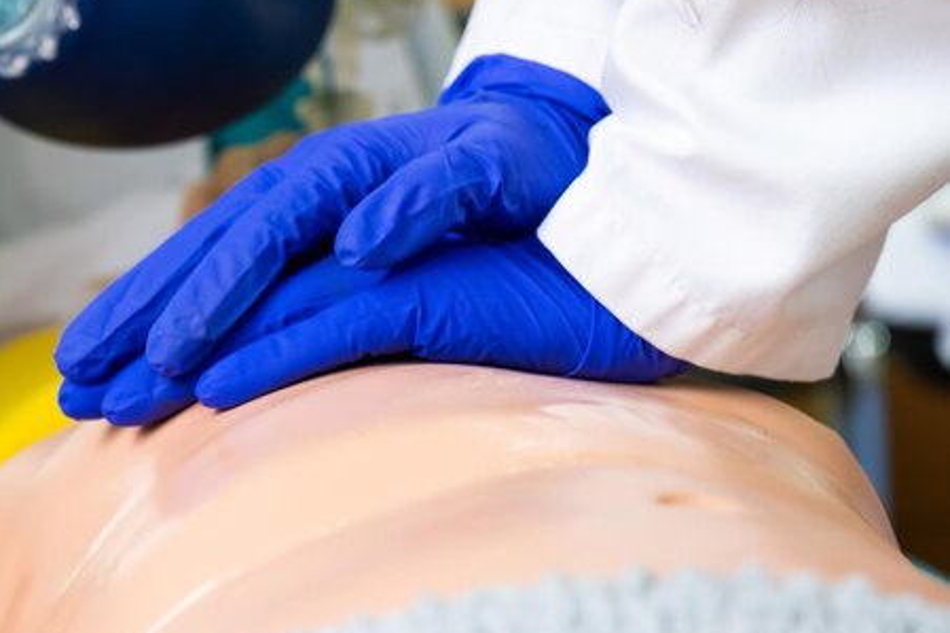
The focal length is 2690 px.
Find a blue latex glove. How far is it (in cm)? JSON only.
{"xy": [396, 322], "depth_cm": 82.9}
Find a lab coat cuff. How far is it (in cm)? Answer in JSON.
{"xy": [665, 286], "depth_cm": 84.6}
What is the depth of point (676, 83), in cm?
84.5
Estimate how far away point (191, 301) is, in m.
0.831
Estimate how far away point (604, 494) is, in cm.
72.3
